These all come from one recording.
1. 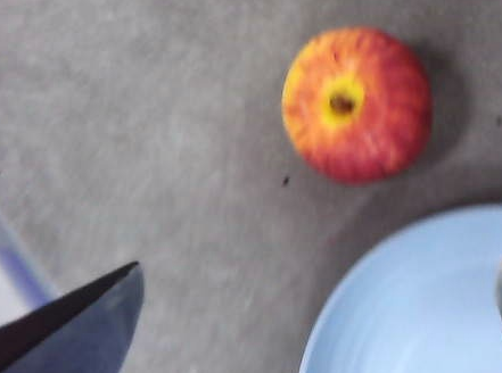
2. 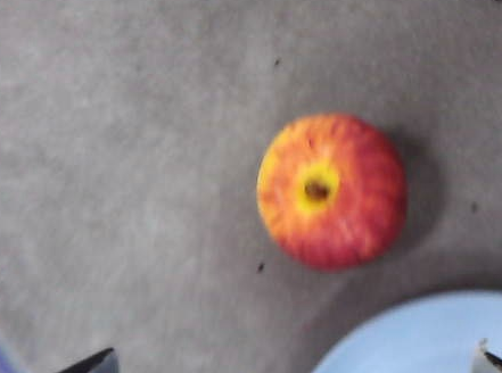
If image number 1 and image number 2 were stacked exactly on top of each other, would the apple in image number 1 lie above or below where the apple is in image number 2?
above
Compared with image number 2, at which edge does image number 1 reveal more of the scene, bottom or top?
bottom
